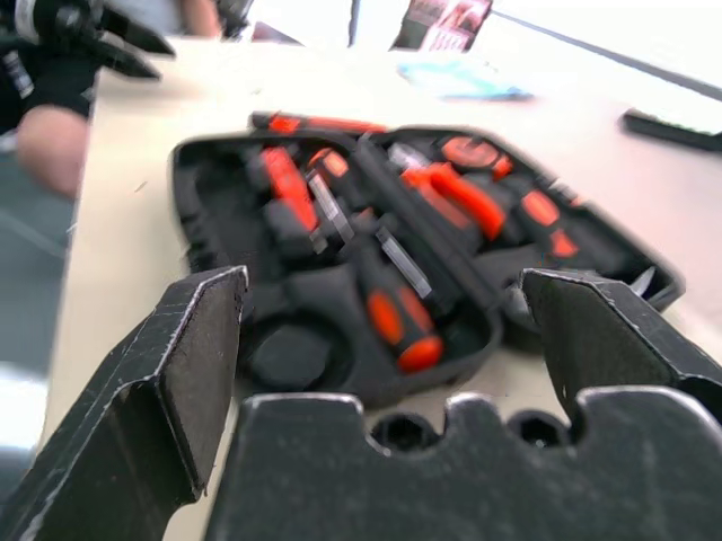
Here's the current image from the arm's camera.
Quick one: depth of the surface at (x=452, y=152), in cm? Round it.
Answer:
38
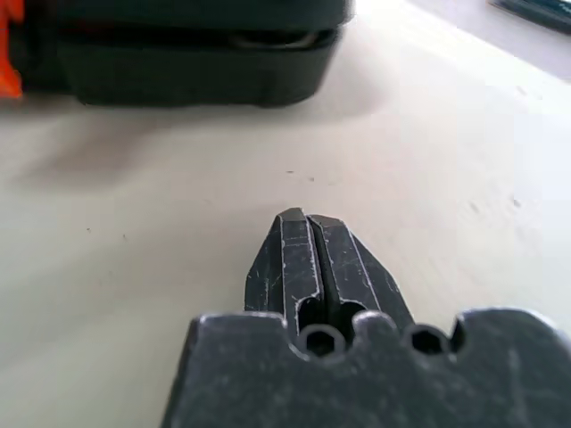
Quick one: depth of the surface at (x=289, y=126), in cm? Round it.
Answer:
15
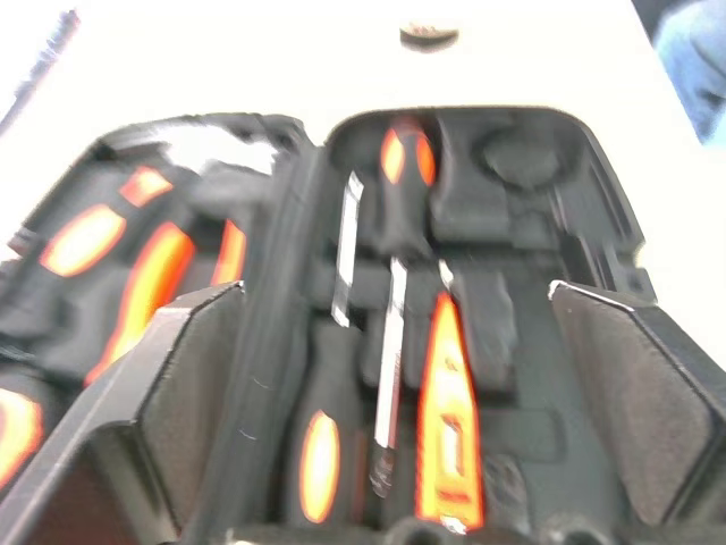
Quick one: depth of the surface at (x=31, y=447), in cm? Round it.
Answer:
16
